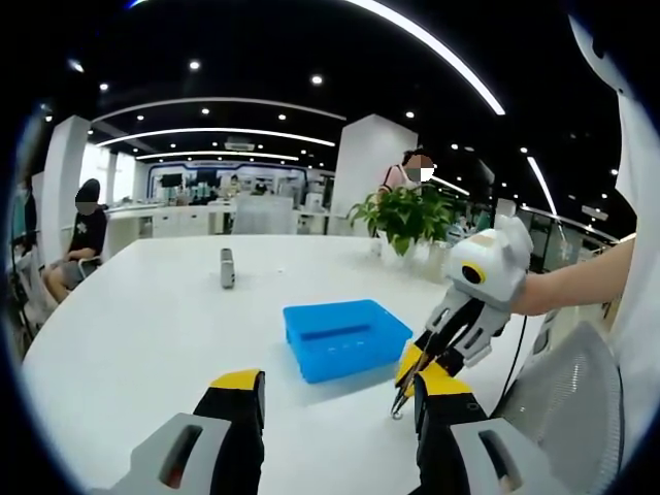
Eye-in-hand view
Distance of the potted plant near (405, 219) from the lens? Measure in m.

0.670

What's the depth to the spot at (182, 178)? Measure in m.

3.580

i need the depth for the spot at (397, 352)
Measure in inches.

11.9

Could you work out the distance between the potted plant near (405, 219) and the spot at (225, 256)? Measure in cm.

54.3

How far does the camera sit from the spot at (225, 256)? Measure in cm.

47.7

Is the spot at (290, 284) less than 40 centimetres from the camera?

Nope.

